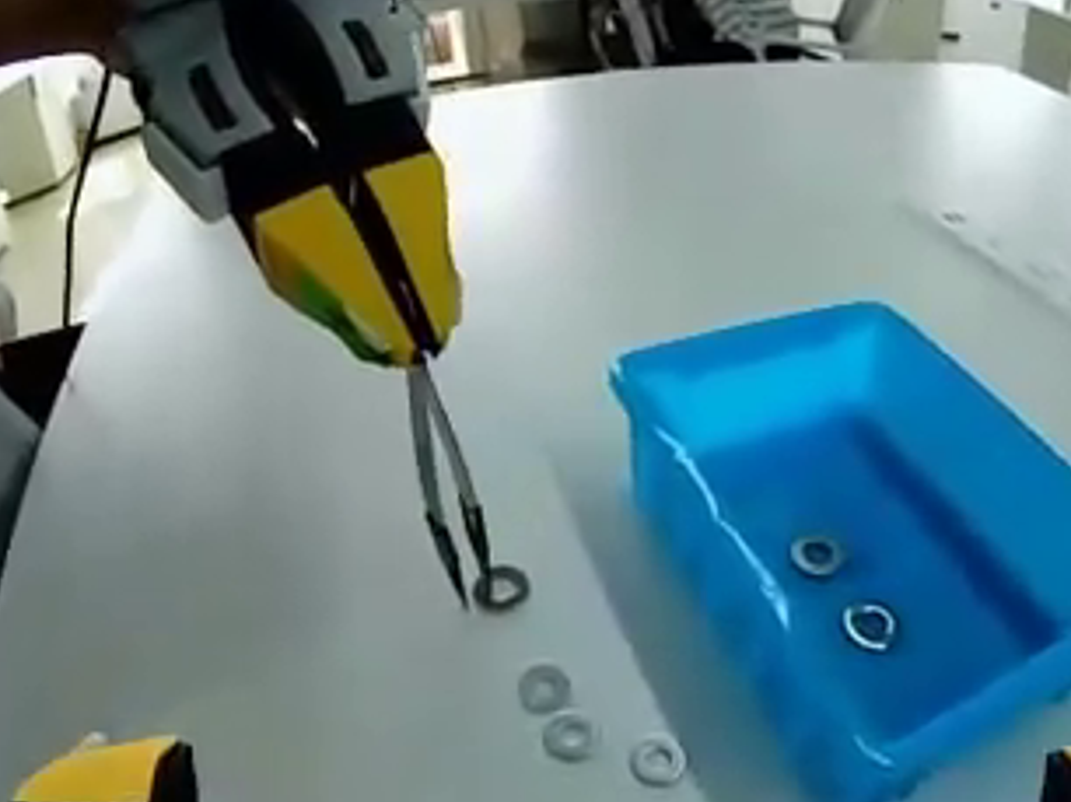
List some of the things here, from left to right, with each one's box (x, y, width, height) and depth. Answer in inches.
metal washer: [472, 564, 60, 49], 9.6 in
metal washer: [518, 662, 56, 56], 8.5 in
metal washer: [542, 711, 56, 52], 8.0 in
metal washer: [630, 732, 56, 56], 7.7 in
metal washer: [788, 532, 59, 46], 9.9 in
metal washer: [840, 602, 60, 53], 8.9 in

